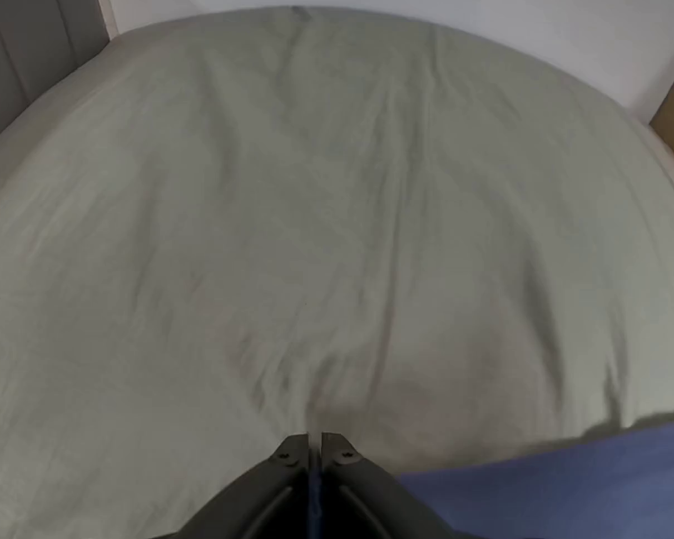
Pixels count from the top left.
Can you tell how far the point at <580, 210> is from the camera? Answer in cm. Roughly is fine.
Roughly 22 cm from the viewpoint.
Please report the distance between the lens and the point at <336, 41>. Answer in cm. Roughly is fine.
Somewhere near 36 cm.
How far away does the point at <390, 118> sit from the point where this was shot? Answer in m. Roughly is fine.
It's 0.24 m away.
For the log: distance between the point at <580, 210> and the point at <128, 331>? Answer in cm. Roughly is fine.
About 33 cm apart.
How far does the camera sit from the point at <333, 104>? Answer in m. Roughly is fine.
The point at <333, 104> sits about 0.25 m away.
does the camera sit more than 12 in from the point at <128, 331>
No
